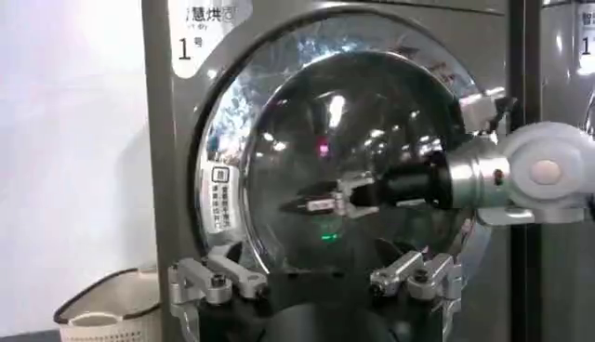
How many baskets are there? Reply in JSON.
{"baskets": 1}

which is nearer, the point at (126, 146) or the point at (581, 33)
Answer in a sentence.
Checking the point at (126, 146) against the point at (581, 33), the one with less depth is the point at (581, 33).

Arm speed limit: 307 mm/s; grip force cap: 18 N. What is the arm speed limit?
307 mm/s

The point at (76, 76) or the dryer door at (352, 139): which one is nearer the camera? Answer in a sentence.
Checking the point at (76, 76) against the dryer door at (352, 139), the one with less depth is the dryer door at (352, 139).

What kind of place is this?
It looks like a laundry area with large grey machines next to a white wall.

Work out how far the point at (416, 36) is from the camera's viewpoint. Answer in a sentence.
Relative to the camera, the point at (416, 36) sits at a depth of 521mm.

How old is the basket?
Can't tell from the photo.

